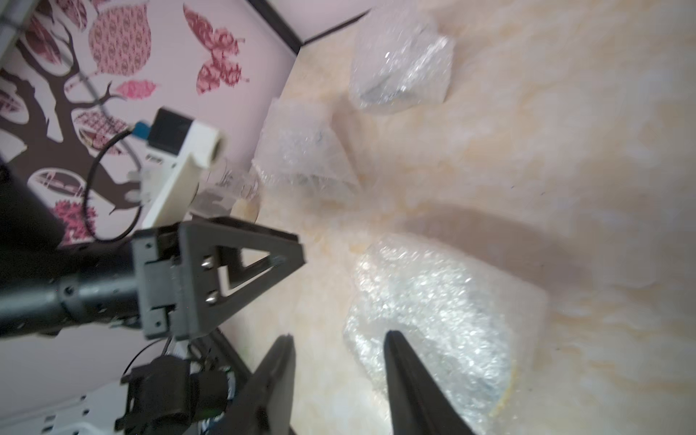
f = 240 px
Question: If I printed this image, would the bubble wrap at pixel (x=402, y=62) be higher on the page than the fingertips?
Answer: yes

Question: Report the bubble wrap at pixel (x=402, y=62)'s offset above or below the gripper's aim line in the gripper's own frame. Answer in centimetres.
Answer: 11 centimetres up

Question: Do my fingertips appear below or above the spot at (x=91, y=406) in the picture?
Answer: above

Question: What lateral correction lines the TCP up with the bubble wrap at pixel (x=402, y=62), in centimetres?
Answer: 8 centimetres right

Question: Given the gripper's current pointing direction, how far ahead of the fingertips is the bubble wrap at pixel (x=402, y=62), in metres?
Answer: around 0.29 metres

